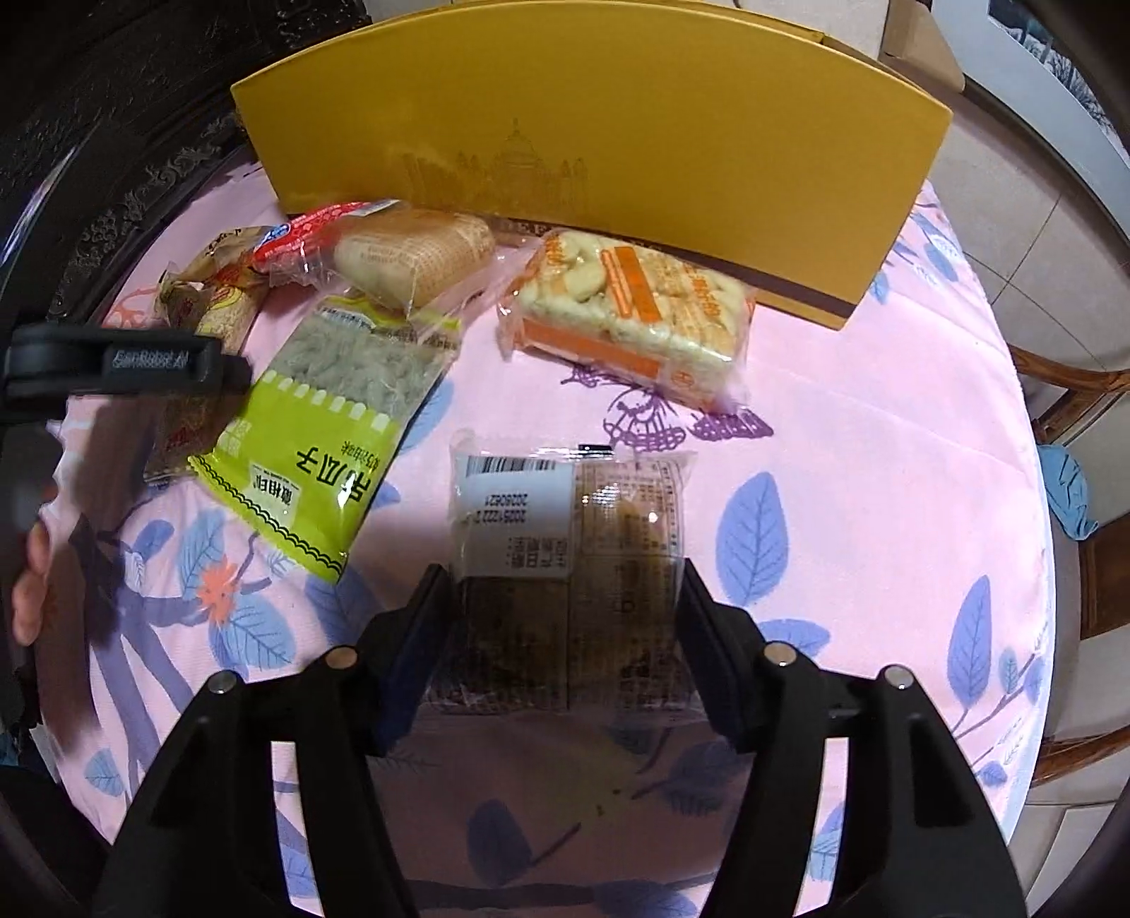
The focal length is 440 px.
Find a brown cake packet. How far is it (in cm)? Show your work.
Position in the image: (571, 558)
Opposite edges: (459, 588), (677, 588)
Size in the image = 677 − 459 = 218 px
Physical size ≈ 5.5 cm
Distance = focal length × physical size ÷ size in the image = 440 × 5.5 ÷ 218 = 11.1 cm
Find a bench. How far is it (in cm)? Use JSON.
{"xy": [882, 495], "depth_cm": 13.1}
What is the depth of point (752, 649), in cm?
7.5
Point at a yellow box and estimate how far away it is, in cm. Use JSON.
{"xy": [599, 142], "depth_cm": 12.8}
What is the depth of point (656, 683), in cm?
9.9
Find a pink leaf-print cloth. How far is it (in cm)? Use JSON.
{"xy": [833, 495], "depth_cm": 13.3}
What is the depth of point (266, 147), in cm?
15.4
